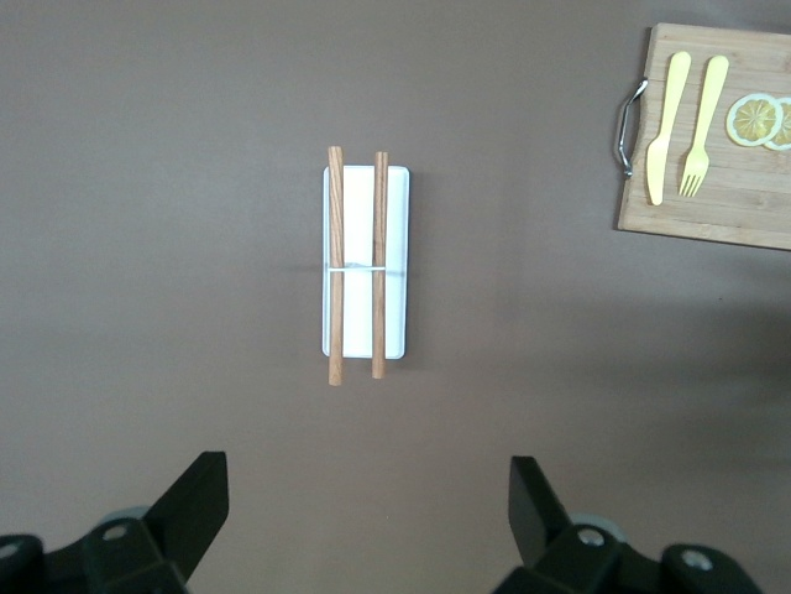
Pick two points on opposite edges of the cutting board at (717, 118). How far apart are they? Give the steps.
Real size ≈ 23.9 cm
Edges: (704, 238), (727, 29)
Size in the image = √((727 - 704)² + (238 - 29)²) = 210 px
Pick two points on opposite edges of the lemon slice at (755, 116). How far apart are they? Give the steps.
Real size ≈ 5.7 cm
Edges: (755, 94), (755, 145)
Size in the image = 145 - 94 = 51 px
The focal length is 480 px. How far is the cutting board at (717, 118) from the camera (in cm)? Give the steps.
Distance = focal length · real size / size in the image = 480 · 23.9 / 210 = 54.6 cm
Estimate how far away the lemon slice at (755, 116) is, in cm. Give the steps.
Distance = focal length · real size / size in the image = 480 · 5.7 / 51 = 53.6 cm
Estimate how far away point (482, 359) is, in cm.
61.8
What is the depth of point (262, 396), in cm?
63.5
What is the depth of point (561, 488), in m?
0.63
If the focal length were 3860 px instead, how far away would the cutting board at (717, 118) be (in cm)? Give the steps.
Distance = focal length · real size / size in the image = 3860 · 23.9 / 210 = 439.3 cm
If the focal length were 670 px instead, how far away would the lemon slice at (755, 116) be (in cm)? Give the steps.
Distance = focal length · real size / size in the image = 670 · 5.7 / 51 = 74.9 cm
